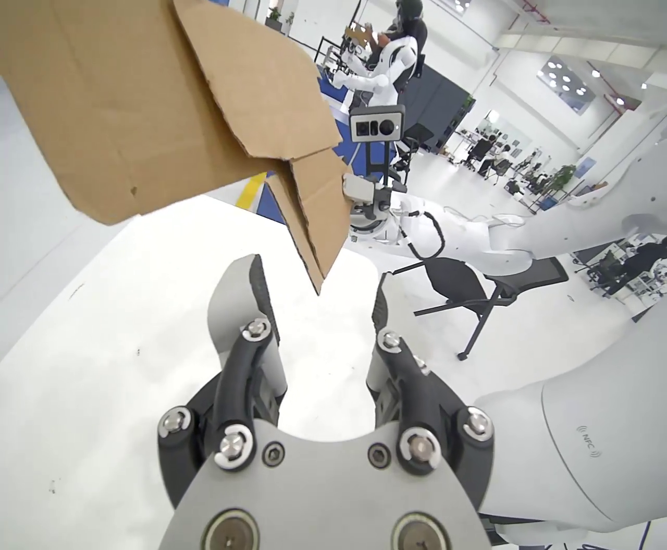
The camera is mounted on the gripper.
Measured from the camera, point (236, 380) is 74 mm away.
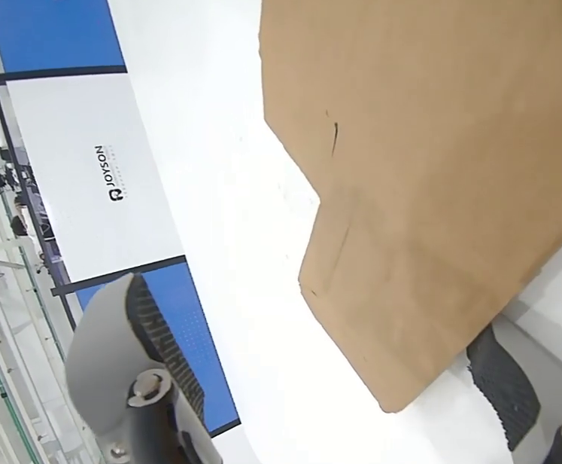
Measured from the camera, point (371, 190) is 139 mm away.
